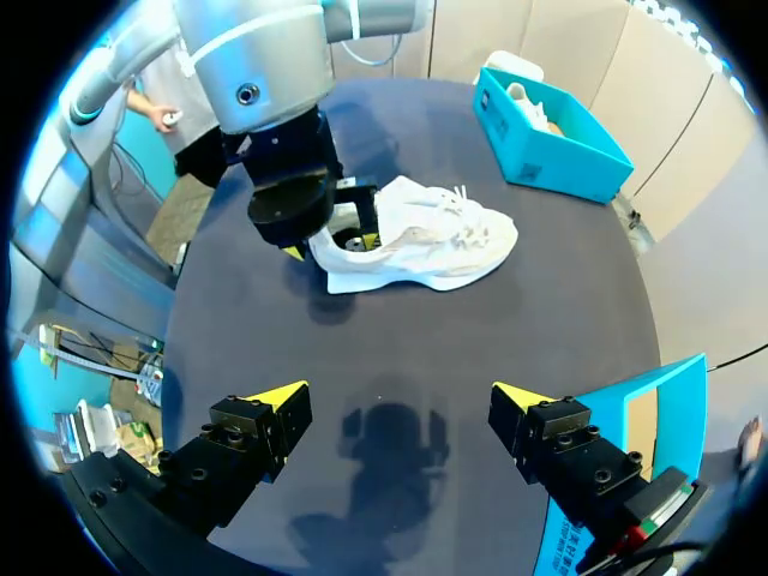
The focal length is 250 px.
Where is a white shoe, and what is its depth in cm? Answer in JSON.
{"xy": [441, 240], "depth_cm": 27.7}
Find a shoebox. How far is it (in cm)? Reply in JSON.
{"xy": [582, 162], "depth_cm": 35.1}
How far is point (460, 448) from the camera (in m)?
0.273
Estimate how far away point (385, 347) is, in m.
0.320
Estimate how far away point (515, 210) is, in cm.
41.3
